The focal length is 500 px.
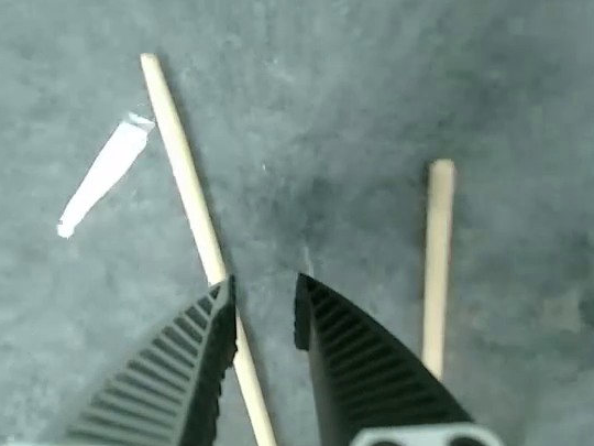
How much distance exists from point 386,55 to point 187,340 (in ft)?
0.270

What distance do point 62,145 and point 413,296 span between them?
0.105m

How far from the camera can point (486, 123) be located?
131mm

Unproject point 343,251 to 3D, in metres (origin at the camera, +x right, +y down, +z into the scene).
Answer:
(0.013, 0.008, 0.141)

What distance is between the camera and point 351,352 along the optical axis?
0.099 meters

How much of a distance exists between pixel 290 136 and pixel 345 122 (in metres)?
0.015

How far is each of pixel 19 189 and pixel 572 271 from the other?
0.156 m

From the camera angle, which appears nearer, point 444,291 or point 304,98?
point 304,98

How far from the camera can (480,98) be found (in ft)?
0.422

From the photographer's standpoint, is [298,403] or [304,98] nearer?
[304,98]

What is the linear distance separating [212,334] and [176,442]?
0.029 metres

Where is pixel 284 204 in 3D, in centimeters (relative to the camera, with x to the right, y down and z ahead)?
(-0.3, -0.5, 13.5)

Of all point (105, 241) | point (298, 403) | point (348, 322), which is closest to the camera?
point (348, 322)

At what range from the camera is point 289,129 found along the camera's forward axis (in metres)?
0.128

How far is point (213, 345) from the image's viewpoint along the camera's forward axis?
0.104 m

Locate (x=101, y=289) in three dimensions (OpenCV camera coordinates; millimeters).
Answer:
(-56, 19, 140)

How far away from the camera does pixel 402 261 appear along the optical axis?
14.3cm

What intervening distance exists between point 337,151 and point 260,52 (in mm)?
32

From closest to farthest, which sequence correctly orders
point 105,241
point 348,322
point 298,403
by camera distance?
point 348,322
point 105,241
point 298,403

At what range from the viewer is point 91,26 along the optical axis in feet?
0.381

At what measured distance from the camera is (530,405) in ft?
0.543

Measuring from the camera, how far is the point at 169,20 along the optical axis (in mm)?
117

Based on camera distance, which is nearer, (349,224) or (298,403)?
(349,224)
